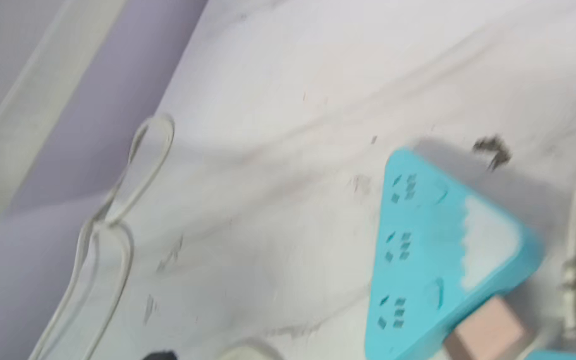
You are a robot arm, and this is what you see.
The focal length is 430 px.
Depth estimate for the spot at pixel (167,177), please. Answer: 602 millimetres
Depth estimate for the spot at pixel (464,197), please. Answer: 274 millimetres
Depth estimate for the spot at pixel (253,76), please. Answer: 566 millimetres
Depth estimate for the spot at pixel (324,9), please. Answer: 526 millimetres
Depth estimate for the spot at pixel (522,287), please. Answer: 271 millimetres
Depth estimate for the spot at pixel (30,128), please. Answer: 506 millimetres
